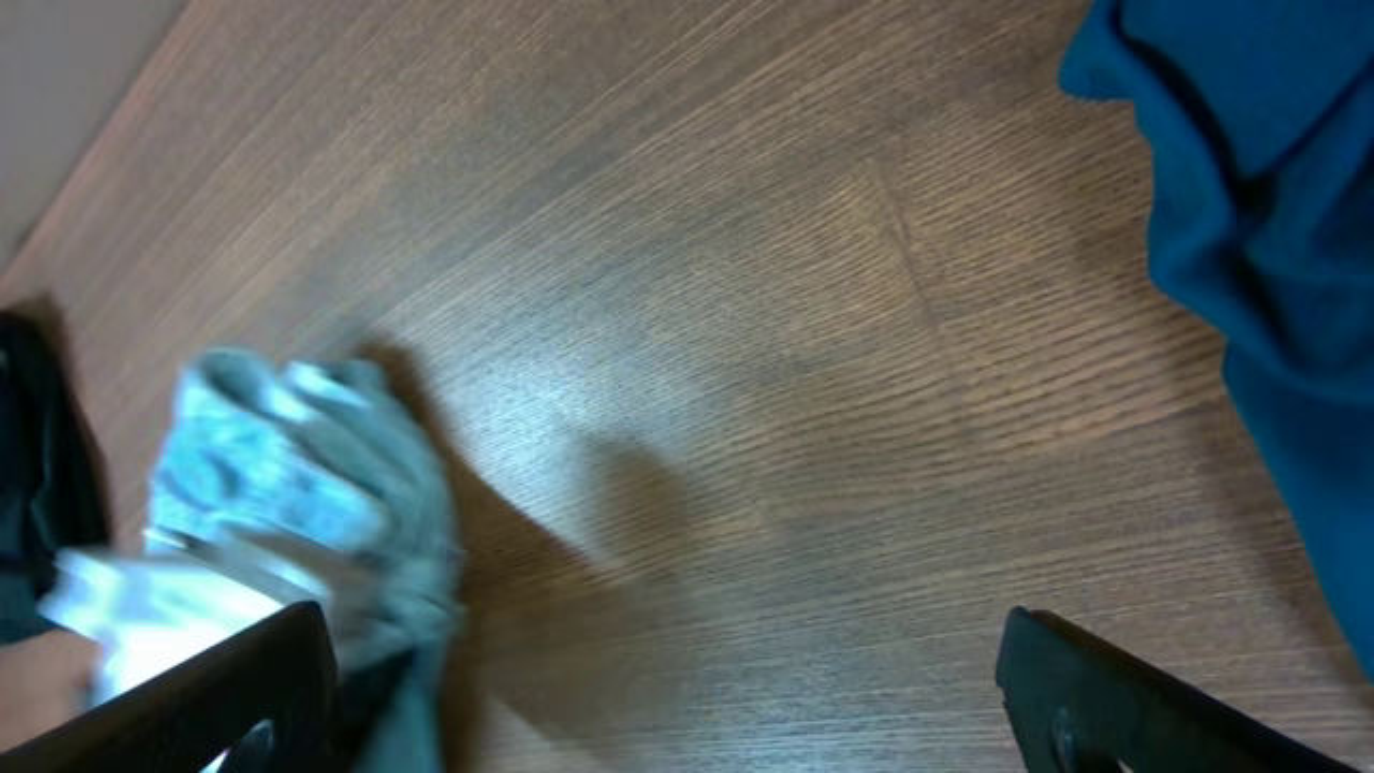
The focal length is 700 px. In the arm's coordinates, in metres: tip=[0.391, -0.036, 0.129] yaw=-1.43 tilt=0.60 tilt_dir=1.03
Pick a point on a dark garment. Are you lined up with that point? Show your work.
Dark garment: at (1241, 74)
Going straight down, the gripper lands at: (893, 469)
Offset right in the picture ≈ 0.074 m
Offset up in the picture ≈ 0.092 m
Picture right, in the arm's axes = (cos(yaw), sin(yaw)) = (cos(-1.43), sin(-1.43)) = (0.140, -0.990)
Picture up, in the arm's axes = (-sin(yaw), cos(yaw)) = (0.990, 0.140)
Move = offset right × picture right + offset up × picture up = 0.074 × (0.140, -0.990) + 0.092 × (0.990, 0.140) = (0.101, -0.060) m
New position = tip + move = (0.391, -0.036) + (0.101, -0.060) = (0.492, -0.096) m
Length of the move = √(0.101² + (-0.060)²) = 0.117 m
Lined up (within 0.02 m)? 0.117 ≥ 0.02, so no
